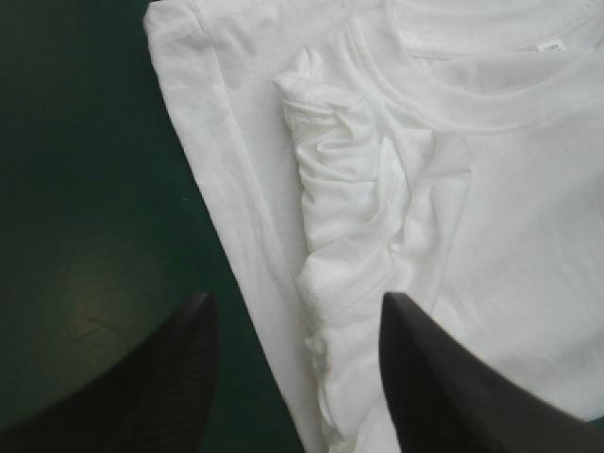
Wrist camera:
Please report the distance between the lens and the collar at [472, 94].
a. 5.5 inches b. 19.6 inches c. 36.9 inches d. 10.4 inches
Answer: d.
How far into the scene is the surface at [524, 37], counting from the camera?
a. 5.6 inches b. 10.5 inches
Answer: b.
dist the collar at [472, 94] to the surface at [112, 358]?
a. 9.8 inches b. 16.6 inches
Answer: a.
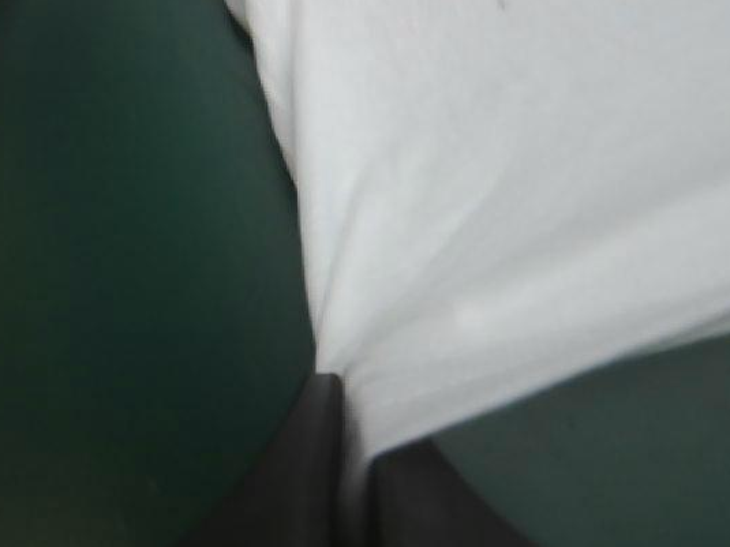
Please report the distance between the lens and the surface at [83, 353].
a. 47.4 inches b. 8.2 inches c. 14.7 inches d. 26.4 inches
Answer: b.
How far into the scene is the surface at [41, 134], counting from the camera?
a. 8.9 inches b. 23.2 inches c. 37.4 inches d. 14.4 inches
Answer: a.
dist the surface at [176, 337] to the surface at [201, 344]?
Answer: 0.3 inches
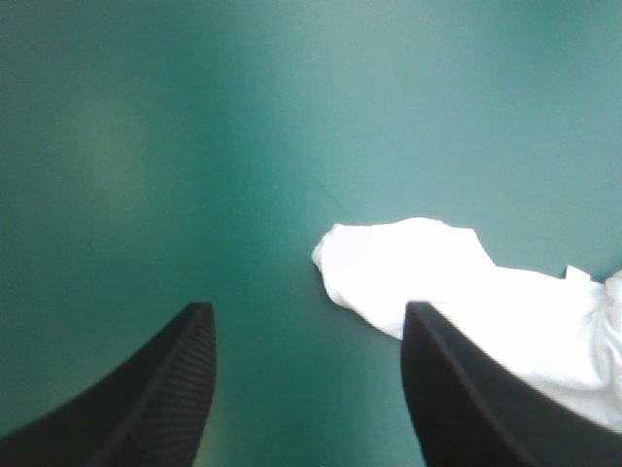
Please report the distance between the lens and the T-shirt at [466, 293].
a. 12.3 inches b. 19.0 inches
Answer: a.
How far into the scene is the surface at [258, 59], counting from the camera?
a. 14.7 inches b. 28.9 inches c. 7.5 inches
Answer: a.
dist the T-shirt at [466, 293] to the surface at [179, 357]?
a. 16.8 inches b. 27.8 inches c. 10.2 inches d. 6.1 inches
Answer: c.
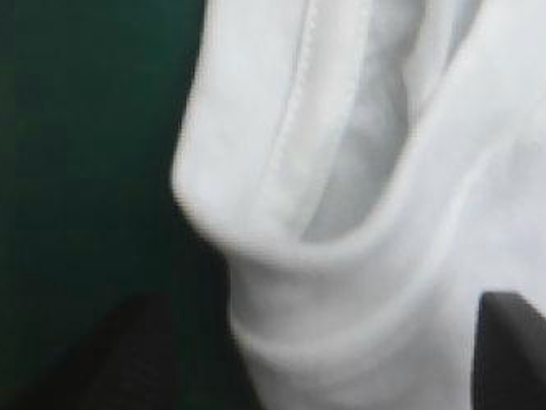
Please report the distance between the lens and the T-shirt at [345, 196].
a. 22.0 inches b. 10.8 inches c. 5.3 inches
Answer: c.
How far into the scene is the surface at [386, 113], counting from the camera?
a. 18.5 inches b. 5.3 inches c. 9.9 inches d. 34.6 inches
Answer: b.
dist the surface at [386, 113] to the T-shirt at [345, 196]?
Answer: 0.6 inches
